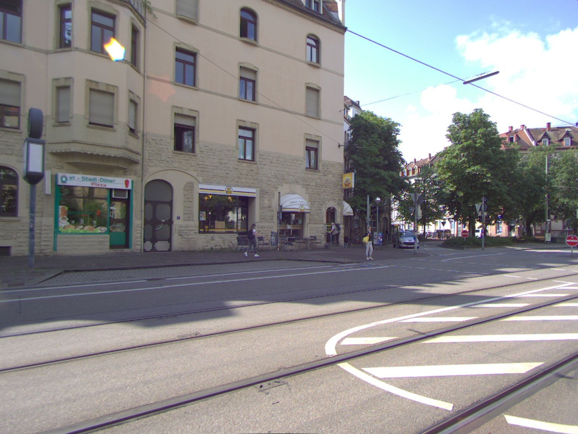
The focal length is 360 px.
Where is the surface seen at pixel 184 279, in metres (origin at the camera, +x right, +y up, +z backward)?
(-3.20, -1.81, -10.73)

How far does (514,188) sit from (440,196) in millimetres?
8172

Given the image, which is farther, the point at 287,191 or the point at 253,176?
the point at 287,191

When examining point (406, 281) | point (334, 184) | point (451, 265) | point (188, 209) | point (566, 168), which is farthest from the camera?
point (566, 168)

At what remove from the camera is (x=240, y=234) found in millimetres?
20661

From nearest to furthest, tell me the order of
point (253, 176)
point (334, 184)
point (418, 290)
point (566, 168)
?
point (418, 290)
point (253, 176)
point (334, 184)
point (566, 168)

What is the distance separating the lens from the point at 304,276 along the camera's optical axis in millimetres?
11087

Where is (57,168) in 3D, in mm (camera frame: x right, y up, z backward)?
(-10156, 2024, -15442)

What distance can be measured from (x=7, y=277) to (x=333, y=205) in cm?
1891

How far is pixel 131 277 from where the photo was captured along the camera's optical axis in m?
11.4

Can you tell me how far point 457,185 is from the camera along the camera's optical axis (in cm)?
3585

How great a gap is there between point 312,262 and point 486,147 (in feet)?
91.0

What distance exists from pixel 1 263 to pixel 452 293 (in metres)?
14.3

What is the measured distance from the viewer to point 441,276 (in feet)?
35.5

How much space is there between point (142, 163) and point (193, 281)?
32.6 feet

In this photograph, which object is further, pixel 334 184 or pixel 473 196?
pixel 473 196

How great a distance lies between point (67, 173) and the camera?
51.0 feet

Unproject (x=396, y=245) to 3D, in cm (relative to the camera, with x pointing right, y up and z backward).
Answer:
(862, -220, -2860)

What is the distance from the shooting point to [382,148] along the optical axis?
39977mm

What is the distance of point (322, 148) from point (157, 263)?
47.9 ft

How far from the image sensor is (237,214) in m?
25.2

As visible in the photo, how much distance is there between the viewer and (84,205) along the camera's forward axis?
760 inches

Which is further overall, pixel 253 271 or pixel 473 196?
pixel 473 196
